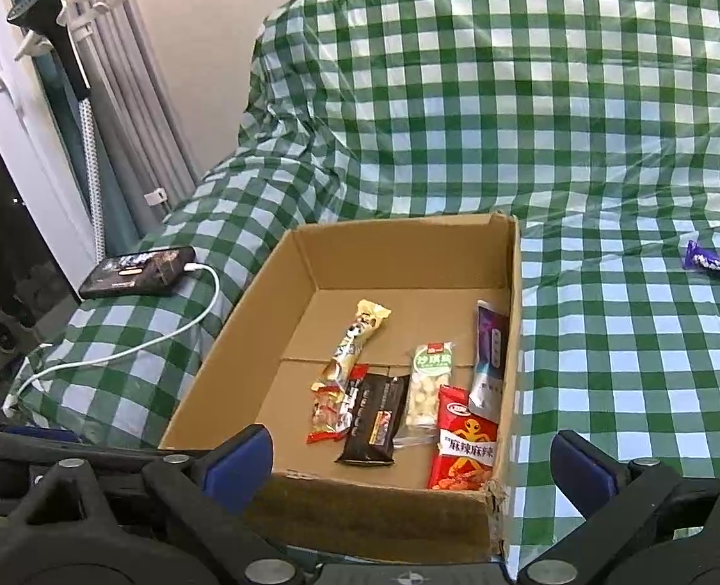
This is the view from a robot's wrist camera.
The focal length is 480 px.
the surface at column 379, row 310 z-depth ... 527 millimeters.
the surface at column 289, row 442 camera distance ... 459 millimeters.
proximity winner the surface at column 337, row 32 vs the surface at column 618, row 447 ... The surface at column 618, row 447.
